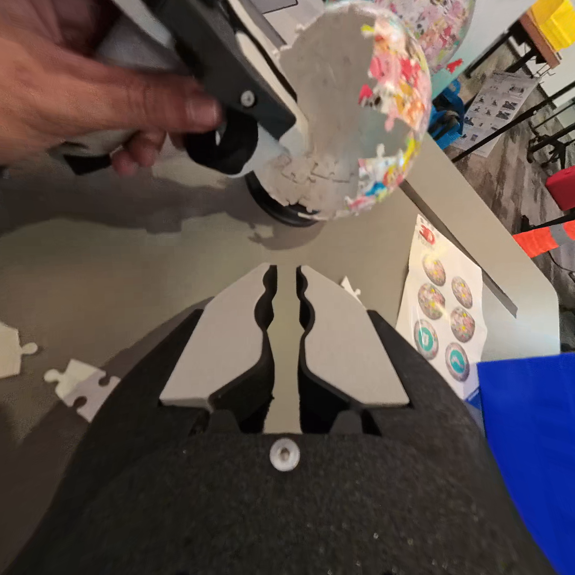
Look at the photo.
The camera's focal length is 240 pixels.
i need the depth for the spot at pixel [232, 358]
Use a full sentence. Looking through the camera, the spot at pixel [232, 358] is about 7.4 centimeters away.
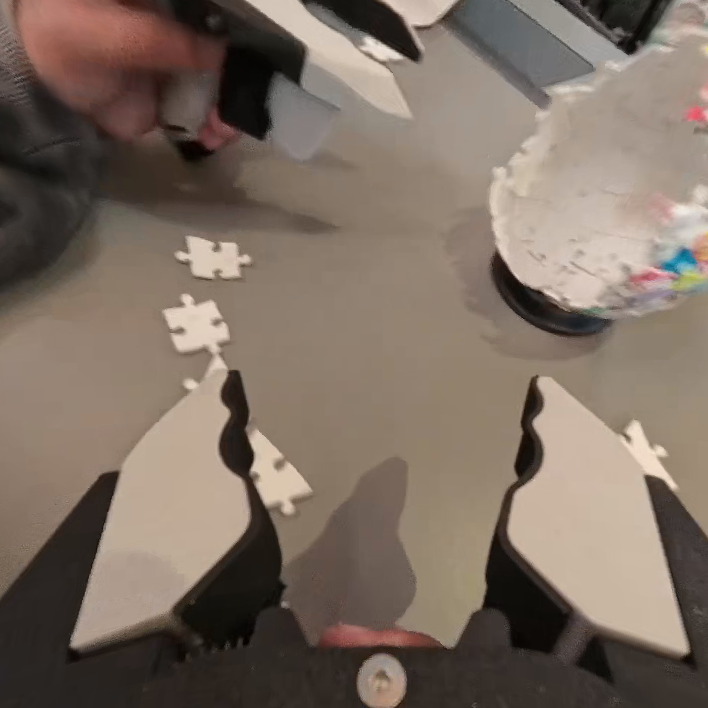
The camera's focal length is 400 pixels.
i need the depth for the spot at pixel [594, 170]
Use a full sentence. Looking through the camera, the spot at pixel [594, 170] is about 22.2 centimeters away.
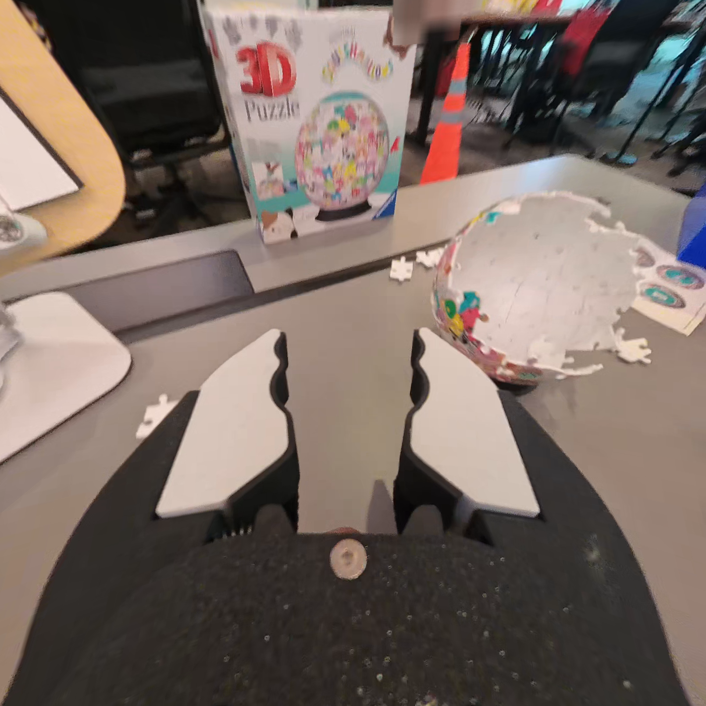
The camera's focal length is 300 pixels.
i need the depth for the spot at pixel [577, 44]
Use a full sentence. Looking through the camera, the spot at pixel [577, 44] is about 191.1 centimeters away.
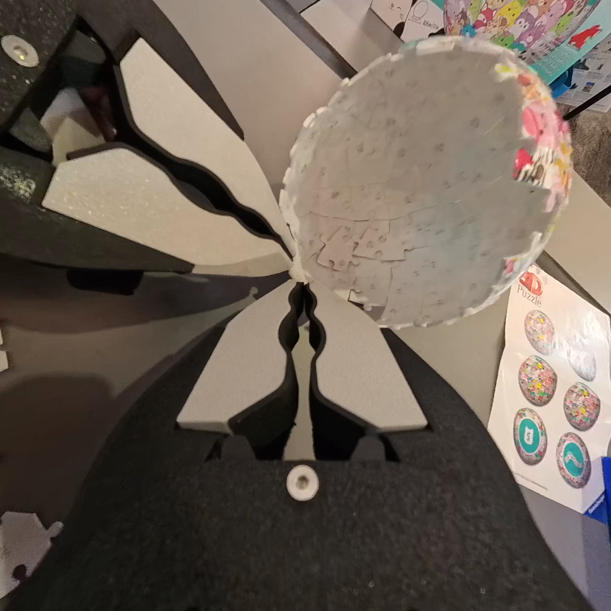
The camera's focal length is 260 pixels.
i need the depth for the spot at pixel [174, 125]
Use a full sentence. Looking through the camera, the spot at pixel [174, 125] is about 8.7 centimeters away.
